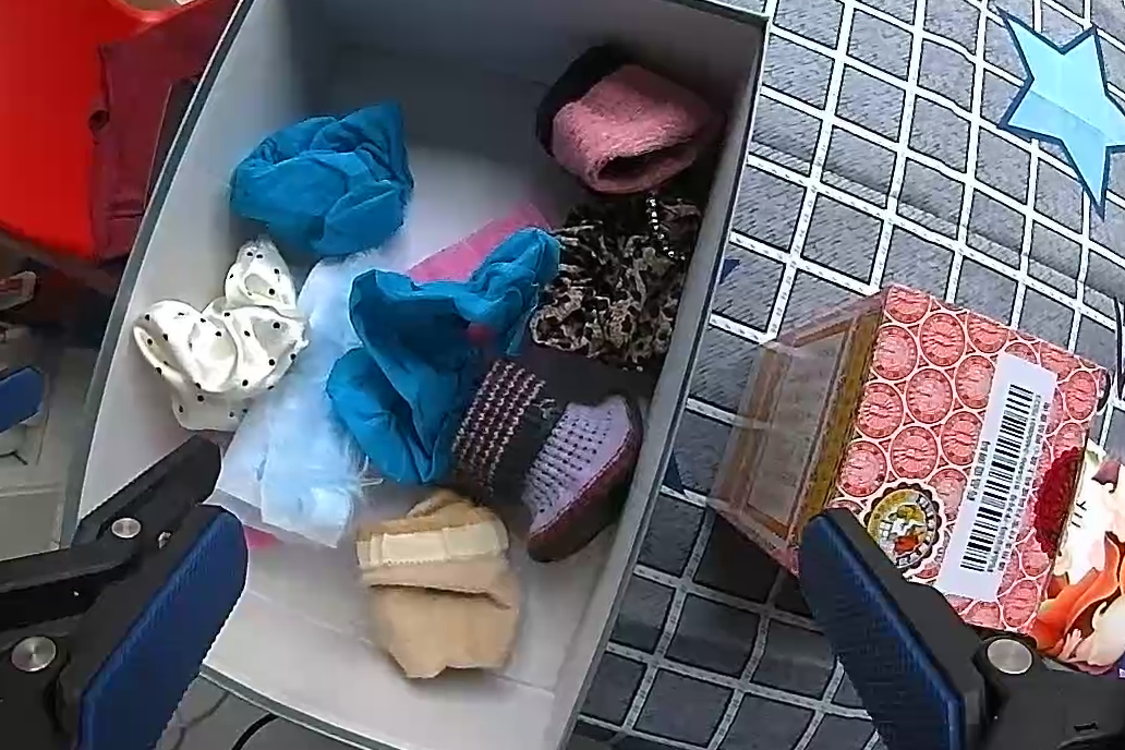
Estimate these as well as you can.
> To push the cream scrunchie aside, should the gripper travel along the right or left part of the frame?
left
> If the cream scrunchie had to be moved to sit on the centre marker, should it go right or left?
right
